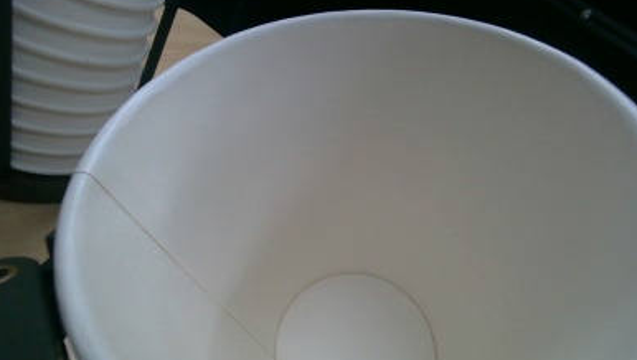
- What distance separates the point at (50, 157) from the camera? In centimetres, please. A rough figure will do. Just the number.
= 19
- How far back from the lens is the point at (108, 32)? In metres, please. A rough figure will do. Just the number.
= 0.16
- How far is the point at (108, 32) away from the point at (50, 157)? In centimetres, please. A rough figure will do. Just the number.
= 8
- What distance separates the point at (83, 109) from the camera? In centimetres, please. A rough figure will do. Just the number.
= 18
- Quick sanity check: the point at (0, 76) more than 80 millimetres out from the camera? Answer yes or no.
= Yes
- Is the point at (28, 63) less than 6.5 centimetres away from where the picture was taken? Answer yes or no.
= No
